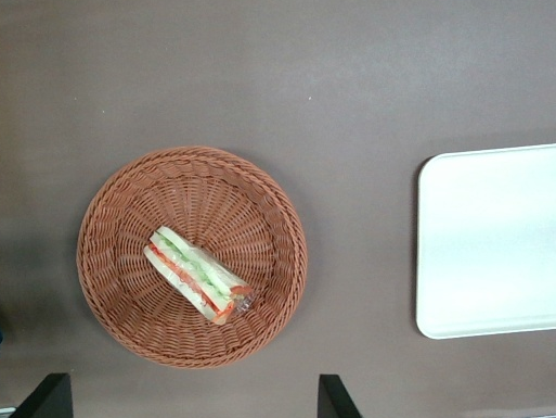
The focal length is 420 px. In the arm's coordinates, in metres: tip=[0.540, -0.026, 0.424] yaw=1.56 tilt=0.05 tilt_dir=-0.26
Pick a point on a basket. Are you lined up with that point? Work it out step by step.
Basket: at (119, 219)
Spot straight below the gripper: (222, 220)
Offset right in the image ≈ -0.138 m
Offset up in the image ≈ 0.002 m
Image right, in the arm's axes = (cos(yaw), sin(yaw)) = (cos(1.56), sin(1.56)) = (0.011, 1.000)
Image up, in the arm's axes = (-sin(yaw), cos(yaw)) = (-1.000, 0.011)
Move = offset right · image right + offset up · image up = -0.138 · (0.011, 1.000) + 0.002 · (-1.000, 0.011) = (-0.004, -0.138) m
New position = tip + move = (0.540, -0.026) + (-0.004, -0.138) = (0.536, -0.164) m
Length of the move = √((-0.004)² + (-0.138)²) = 0.138 m
Lined up (within 0.02 m)? 0.138 ≥ 0.02, so no
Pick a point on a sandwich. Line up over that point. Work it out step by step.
Sandwich: at (197, 275)
Spot straight below the gripper: (222, 220)
Offset right in the image ≈ -0.027 m
Offset up in the image ≈ -0.053 m
Image right, in the arm's axes = (cos(yaw), sin(yaw)) = (cos(1.56), sin(1.56)) = (0.011, 1.000)
Image up, in the arm's axes = (-sin(yaw), cos(yaw)) = (-1.000, 0.011)
Move = offset right · image right + offset up · image up = -0.027 · (0.011, 1.000) + (-0.053) · (-1.000, 0.011) = (0.053, -0.028) m
New position = tip + move = (0.540, -0.026) + (0.053, -0.028) = (0.593, -0.054) m
Length of the move = √(0.053² + (-0.028)²) = 0.060 m
Lined up before moving (within 0.02 m)? 0.060 ≥ 0.02, so no
